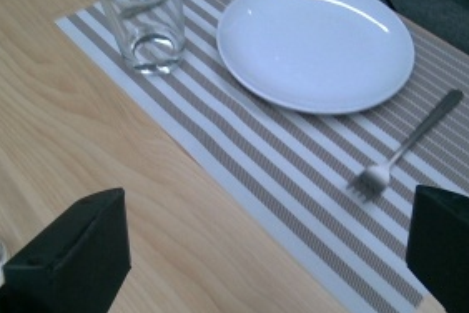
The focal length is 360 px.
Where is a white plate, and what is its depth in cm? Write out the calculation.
Location: (316, 44)
Opposite edges: (218, 47), (413, 47)
Apparent size = 413 - 218 = 195 px
Physical size ~ 19.8 cm
Distance = focal length * physical size / apparent size = 360 * 19.8 / 195 = 36.6 cm
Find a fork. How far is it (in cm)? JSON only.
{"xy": [368, 183], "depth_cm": 30.5}
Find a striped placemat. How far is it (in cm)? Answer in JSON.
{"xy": [285, 157], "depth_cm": 31.9}
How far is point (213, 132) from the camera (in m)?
0.330
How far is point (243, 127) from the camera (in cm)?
33.4
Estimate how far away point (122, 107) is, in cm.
34.2
